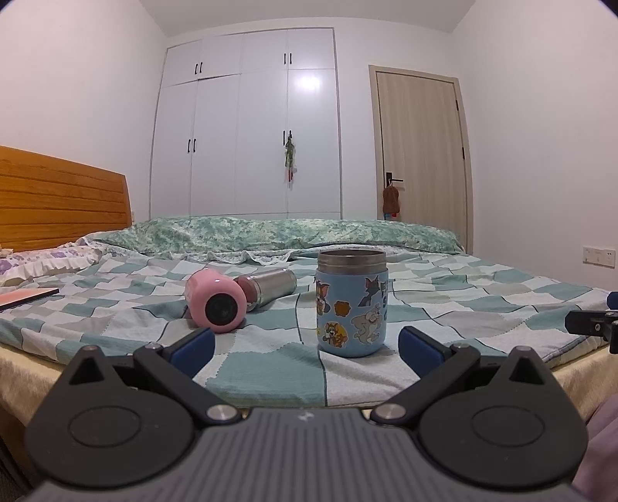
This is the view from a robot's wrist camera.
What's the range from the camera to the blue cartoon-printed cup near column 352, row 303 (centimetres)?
That's 29.0 cm.
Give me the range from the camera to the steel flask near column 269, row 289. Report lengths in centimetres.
I'd estimate 51.9 cm.
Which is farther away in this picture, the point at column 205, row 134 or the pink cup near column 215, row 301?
Probably the point at column 205, row 134.
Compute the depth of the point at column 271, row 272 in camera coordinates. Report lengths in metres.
It's about 0.565 m away.
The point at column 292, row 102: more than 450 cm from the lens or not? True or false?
False.
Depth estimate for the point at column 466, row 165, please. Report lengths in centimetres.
It's about 228.5 cm away.
